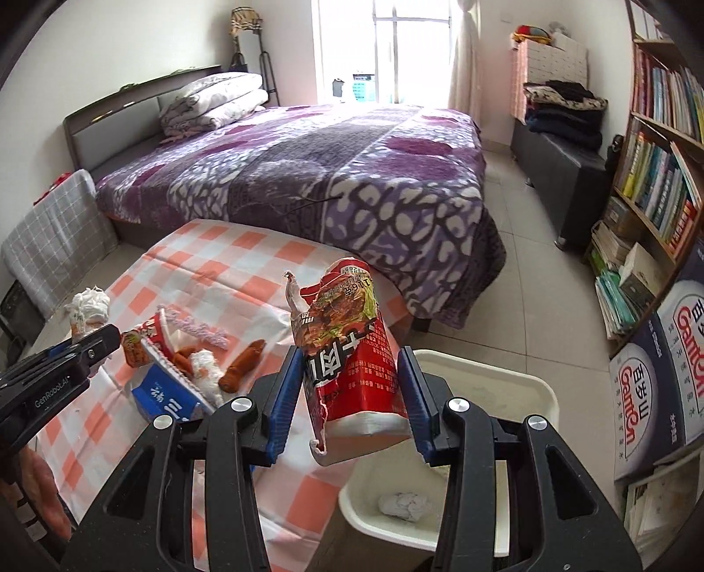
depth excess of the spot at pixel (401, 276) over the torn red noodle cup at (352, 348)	15in
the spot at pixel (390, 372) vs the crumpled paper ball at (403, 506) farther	the crumpled paper ball at (403, 506)
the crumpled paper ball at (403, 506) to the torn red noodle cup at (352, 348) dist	16in
